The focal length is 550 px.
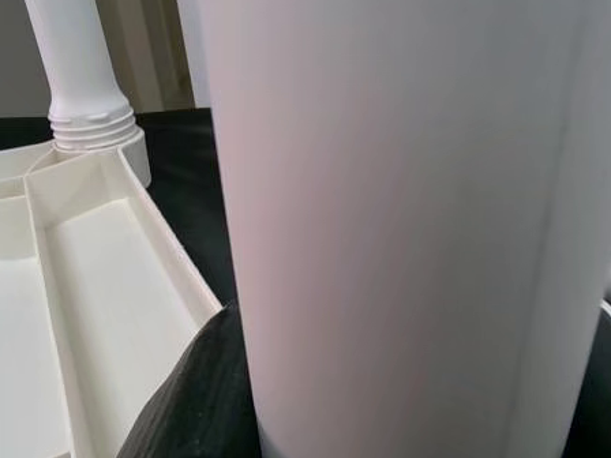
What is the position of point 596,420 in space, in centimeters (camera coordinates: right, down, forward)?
(3.0, 2.0, 5.5)

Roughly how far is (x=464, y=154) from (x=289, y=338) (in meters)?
0.024

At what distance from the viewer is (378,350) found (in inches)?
2.01

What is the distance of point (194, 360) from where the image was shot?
0.229 ft

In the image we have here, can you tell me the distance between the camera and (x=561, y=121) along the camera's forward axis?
4.8cm

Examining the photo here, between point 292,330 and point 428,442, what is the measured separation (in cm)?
1.7

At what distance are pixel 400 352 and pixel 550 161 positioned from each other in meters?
0.022

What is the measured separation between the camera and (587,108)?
1.90 inches

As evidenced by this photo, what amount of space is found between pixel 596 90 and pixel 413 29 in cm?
1.8

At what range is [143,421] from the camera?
64 mm

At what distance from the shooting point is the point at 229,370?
6.5cm

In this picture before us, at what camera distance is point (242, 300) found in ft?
0.201

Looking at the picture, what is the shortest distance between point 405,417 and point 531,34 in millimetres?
36

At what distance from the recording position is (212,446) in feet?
0.185

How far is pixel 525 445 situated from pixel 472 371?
0.035 feet

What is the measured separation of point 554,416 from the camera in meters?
0.054

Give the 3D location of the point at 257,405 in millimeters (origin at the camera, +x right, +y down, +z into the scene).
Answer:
(-5, 20, 61)

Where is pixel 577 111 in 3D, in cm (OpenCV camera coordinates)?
(2.4, -1.1, 4.8)
